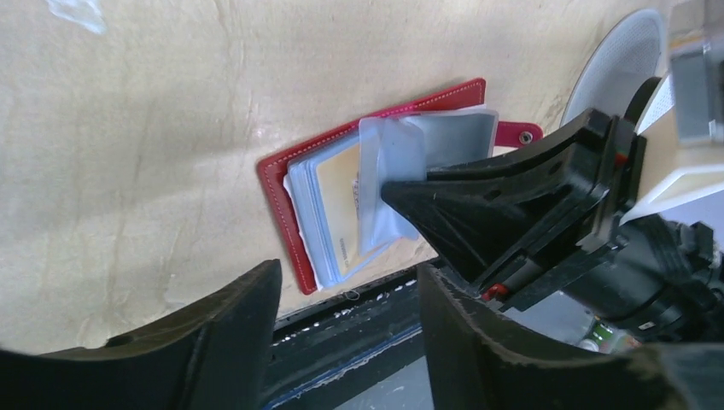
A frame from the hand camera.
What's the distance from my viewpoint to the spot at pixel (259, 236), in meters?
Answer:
Approx. 0.208 meters
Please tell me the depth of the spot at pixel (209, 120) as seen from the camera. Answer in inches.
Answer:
Approx. 6.5 inches
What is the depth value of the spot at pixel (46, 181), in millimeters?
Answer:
Approx. 139 millimeters
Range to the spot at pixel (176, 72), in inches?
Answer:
Approx. 5.8 inches
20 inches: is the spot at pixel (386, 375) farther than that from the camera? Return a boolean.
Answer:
False
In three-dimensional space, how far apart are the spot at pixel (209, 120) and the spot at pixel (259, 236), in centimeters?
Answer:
Approx. 7.1 centimeters
